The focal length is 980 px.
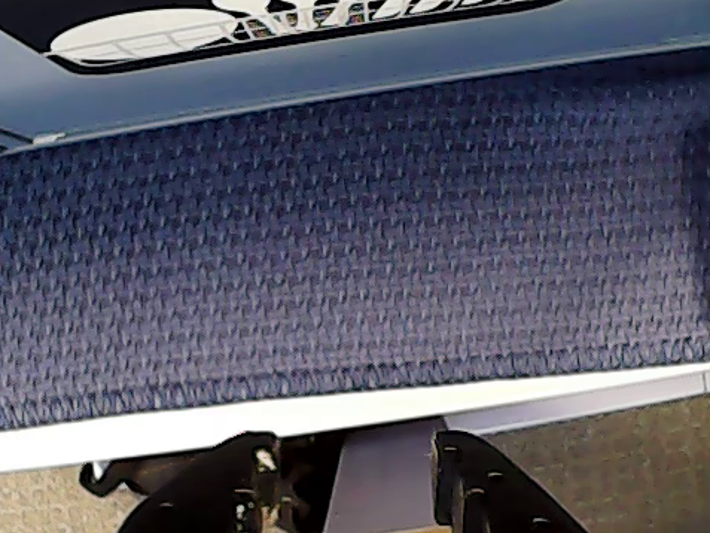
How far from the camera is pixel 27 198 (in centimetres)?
32.5

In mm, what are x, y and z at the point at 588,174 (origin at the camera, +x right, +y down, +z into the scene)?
(78, -30, 324)

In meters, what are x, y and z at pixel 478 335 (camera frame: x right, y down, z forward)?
(0.042, 0.024, 0.333)

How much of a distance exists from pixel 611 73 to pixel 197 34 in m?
0.148

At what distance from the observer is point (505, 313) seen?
332 mm

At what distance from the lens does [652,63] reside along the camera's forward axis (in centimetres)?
31.9

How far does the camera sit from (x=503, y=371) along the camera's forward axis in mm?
335

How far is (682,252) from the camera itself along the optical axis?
329 mm

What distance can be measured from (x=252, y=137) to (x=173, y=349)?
7.6 cm

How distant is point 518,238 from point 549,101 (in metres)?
0.047

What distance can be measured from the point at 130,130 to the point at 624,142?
165mm

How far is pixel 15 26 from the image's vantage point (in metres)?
0.209

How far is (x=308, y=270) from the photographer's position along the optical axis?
329 millimetres

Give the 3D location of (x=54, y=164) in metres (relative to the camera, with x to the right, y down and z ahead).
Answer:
(-0.101, -0.034, 0.324)

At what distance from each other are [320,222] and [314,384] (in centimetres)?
5.5

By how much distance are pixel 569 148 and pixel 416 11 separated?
0.327 feet

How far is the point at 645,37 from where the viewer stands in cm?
30.3

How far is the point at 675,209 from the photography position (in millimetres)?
326
